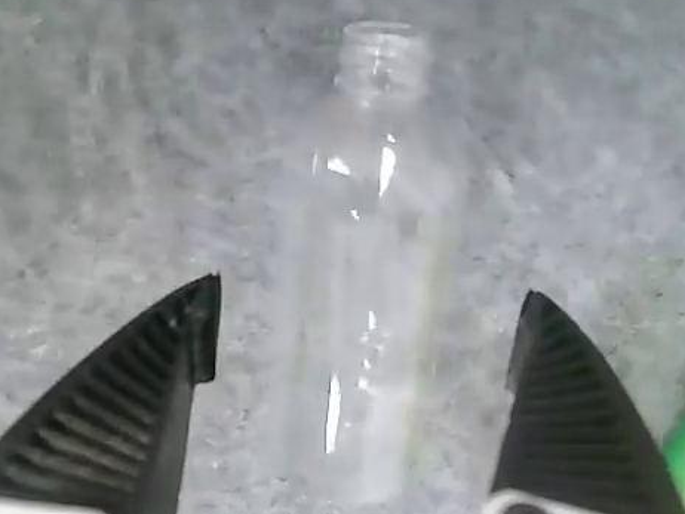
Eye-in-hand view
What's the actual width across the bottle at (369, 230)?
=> approx. 46 mm
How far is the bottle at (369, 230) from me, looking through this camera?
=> approx. 179 mm
